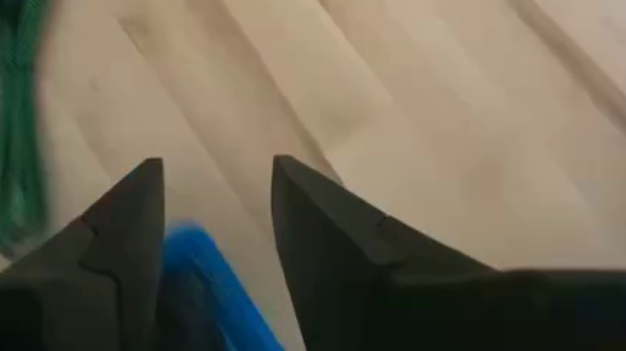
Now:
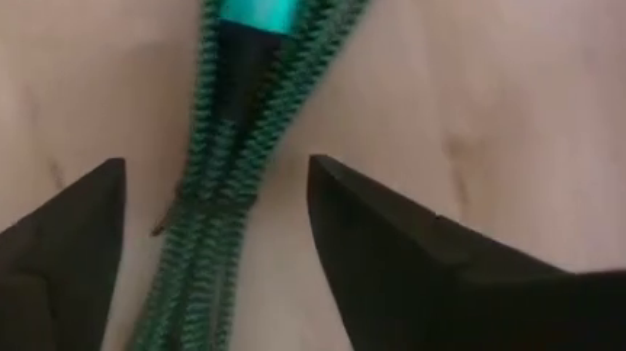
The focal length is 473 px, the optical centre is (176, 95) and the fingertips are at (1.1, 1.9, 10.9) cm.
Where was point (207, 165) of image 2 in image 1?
[5, 50]
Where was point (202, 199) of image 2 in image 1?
[9, 66]
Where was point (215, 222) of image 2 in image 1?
[18, 77]
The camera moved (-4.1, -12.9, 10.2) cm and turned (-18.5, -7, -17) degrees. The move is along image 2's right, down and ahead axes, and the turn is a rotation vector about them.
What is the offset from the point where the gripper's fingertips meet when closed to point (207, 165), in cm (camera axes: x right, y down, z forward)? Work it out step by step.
Same point in image 1: (5, 50)
Lens distortion: small
Corrected for the turn = (5, 50) rotated by (18.5, 7, 17) degrees = (99, -153)
Disparity in y = -153 - 165 = -318 px
Pixels from centre = -153 - 95 = -248 px
Depth = (focal length × move down - pixels from centre × move ahead) / disparity = (473 × (-12.9) - (-248) × 10.2) / (-318) = (-6101.7 - (-2529.6)) / (-318) = -3572.1 / (-318) = 11.2 cm
Right of the camera = (x - centre x) × depth / focal length = (207 - 176) × 11.2 / 473 = 0.7 cm
Down from the camera = (y - centre y) × depth / focal length = (165 - 95) × 11.2 / 473 = 1.7 cm
Offset = (right, down, depth) - fingertips = (0.7, 1.7, 11.2) - (1.1, 1.9, 10.9) = (-0.4, -0.2, 0.3) cm
Between the fingers? yes
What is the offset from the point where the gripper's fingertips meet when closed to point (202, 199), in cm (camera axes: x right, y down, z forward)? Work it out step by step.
Same point in image 1: (9, 66)
Lens distortion: small
Corrected for the turn = (9, 66) rotated by (18.5, 7, 17) degrees = (99, -134)
Disparity in y = -134 - 199 = -333 px
Pixels from centre = -134 - 95 = -229 px
Depth = (focal length × move down - pixels from centre × move ahead) / disparity = (473 × (-12.9) - (-229) × 10.2) / (-333) = (-6101.7 - (-2335.8)) / (-333) = -3765.9 / (-333) = 11.3 cm
Right of the camera = (x - centre x) × depth / focal length = (202 - 176) × 11.3 / 473 = 0.6 cm
Down from the camera = (y - centre y) × depth / focal length = (199 - 95) × 11.3 / 473 = 2.5 cm
Offset = (right, down, depth) - fingertips = (0.6, 2.5, 11.3) - (1.1, 1.9, 10.9) = (-0.5, 0.6, 0.4) cm
Between the fingers? yes
